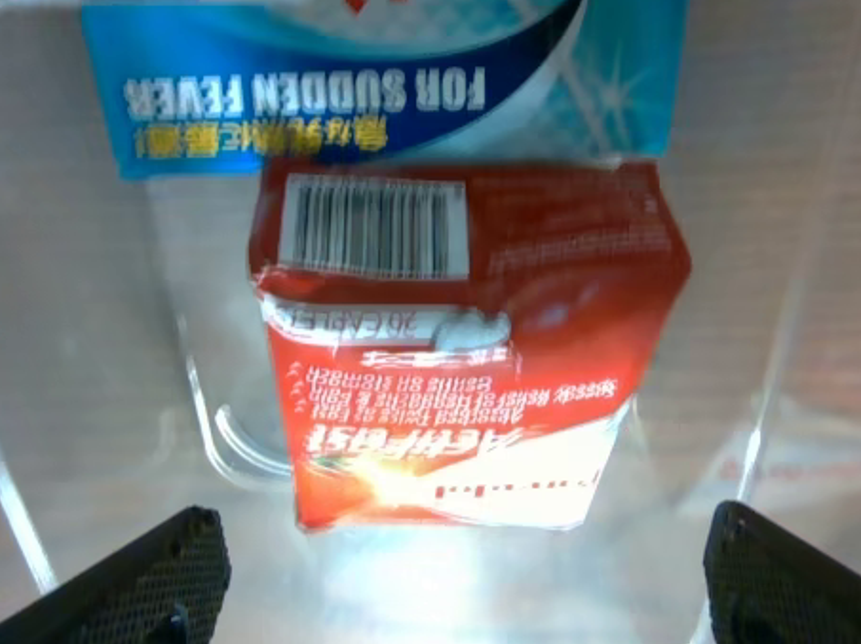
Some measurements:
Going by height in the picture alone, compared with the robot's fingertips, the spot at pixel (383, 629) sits lower.
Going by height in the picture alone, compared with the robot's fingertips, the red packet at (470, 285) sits higher.
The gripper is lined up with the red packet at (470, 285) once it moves 4 mm right and 30 mm up.
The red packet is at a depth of 106 mm.
